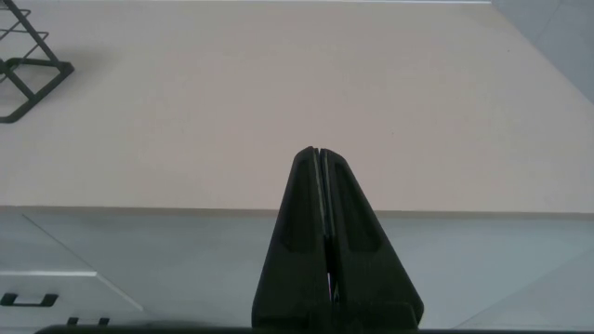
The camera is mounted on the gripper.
(1) Which is nearest the camera out of the surface at column 405, row 25 and the surface at column 534, row 140?
Solution: surface at column 534, row 140
(2) Is the surface at column 102, row 278 out past 29 centimeters from the camera? Write 1 for yes and 0 for no.
Solution: 1
(3) Which is the far one, the surface at column 173, row 46 or the surface at column 134, row 180?
Solution: surface at column 173, row 46
(4) The surface at column 523, row 305 — depth (centimeters)? Digits only.
Solution: 60.5
(5) distance camera the surface at column 166, row 261
In centimeters, please. Digits only.
Solution: 51.0
